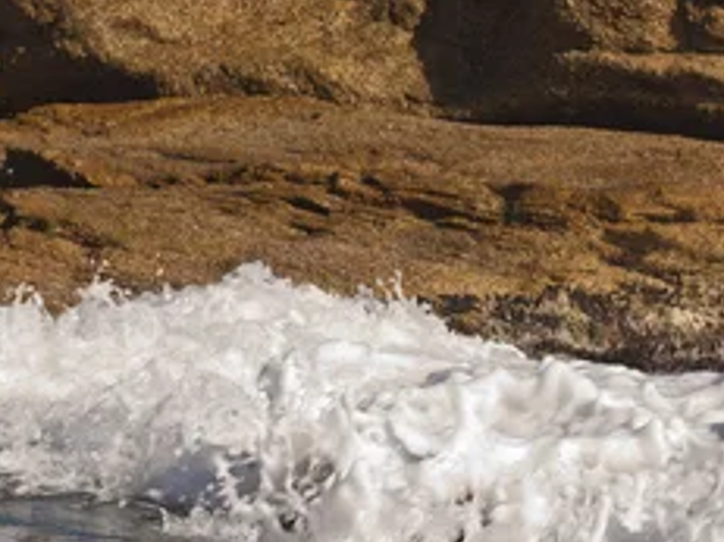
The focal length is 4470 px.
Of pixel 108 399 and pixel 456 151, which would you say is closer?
pixel 108 399

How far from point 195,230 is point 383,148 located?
1.20 m

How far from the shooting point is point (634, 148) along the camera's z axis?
16.5m

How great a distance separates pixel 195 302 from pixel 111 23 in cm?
377

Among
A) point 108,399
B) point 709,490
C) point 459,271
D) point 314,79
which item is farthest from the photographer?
point 314,79

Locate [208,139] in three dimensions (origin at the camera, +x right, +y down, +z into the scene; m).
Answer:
(-0.58, -0.49, 16.77)

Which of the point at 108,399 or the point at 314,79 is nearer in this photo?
the point at 108,399

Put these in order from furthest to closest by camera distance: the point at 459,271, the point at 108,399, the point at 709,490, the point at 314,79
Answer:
the point at 314,79 > the point at 459,271 > the point at 108,399 > the point at 709,490

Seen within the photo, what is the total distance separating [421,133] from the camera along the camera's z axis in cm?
1671

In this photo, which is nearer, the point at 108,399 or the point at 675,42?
the point at 108,399

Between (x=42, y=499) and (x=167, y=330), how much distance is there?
2.84 meters

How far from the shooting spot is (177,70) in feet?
59.0

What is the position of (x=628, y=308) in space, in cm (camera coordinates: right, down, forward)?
(90, 13, 1503)

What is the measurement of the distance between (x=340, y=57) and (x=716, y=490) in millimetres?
8164

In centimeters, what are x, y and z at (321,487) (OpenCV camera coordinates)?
(-9, 50, 1040)

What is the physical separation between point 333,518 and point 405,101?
7853 millimetres

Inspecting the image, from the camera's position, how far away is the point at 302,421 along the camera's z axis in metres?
11.0

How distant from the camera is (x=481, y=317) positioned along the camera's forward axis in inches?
582

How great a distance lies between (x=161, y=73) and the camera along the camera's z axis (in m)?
18.0

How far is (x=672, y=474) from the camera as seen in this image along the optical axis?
33.4ft

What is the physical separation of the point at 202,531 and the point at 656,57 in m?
7.21

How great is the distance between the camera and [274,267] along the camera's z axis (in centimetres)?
1496

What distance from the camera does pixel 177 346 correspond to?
13.5 metres
